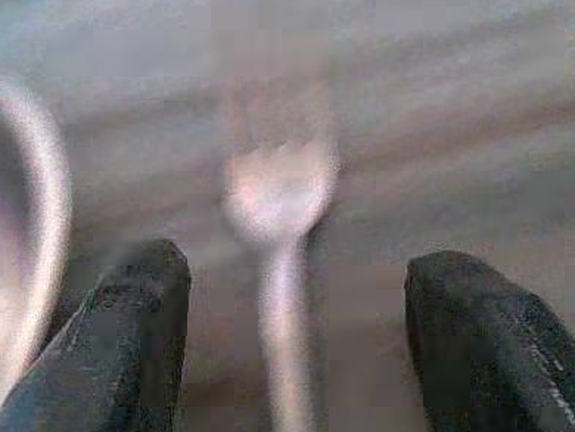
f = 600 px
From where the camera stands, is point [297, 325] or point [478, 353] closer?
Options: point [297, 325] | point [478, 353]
point [478, 353]
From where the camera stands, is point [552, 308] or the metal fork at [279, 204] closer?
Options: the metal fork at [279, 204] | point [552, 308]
point [552, 308]
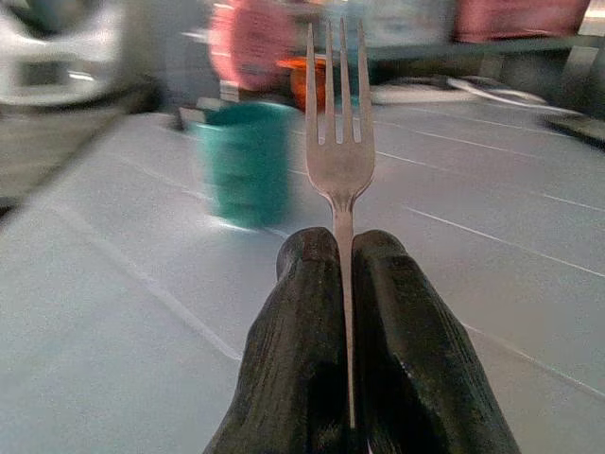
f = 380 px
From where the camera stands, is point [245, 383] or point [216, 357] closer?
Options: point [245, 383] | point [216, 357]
point [245, 383]
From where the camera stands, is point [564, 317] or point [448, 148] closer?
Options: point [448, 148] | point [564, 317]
point [564, 317]
